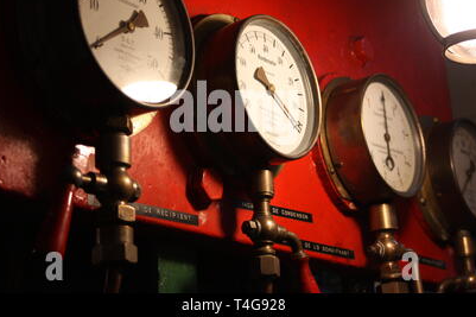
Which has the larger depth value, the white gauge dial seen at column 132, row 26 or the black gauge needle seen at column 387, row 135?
The black gauge needle.

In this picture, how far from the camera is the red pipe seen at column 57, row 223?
1.018 m.

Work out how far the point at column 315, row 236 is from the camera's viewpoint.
1.364 m.

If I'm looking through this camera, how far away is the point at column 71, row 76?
1.082 m.

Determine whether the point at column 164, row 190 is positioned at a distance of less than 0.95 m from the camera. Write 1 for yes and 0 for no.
0

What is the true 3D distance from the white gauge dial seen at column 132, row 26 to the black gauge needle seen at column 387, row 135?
0.448 m.

